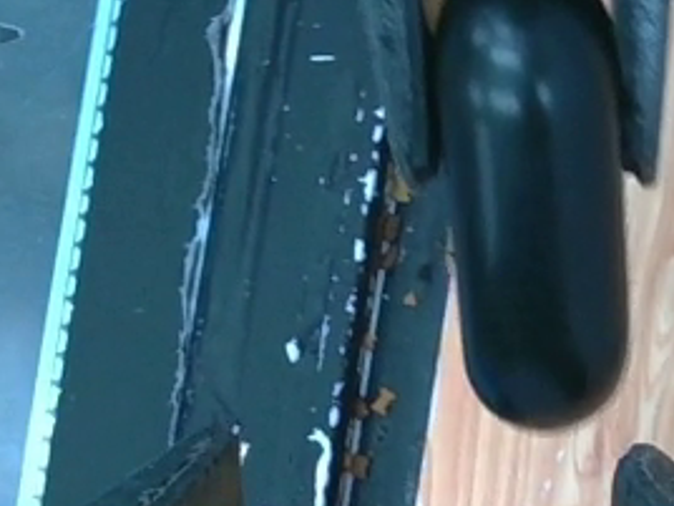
1. what is distance of the surface at [129, 245] to the camera
(A) 42.0 cm (B) 8.9 cm (C) 14.9 cm (D) 25.0 cm
A
2. Would the surface at [589, 119] be farther from the viewpoint than the surface at [79, 210]?
(A) No (B) Yes
A
3. How far does the surface at [265, 263] lie from the point of view of this shot?
(A) 69.1 cm (B) 39.6 cm
B
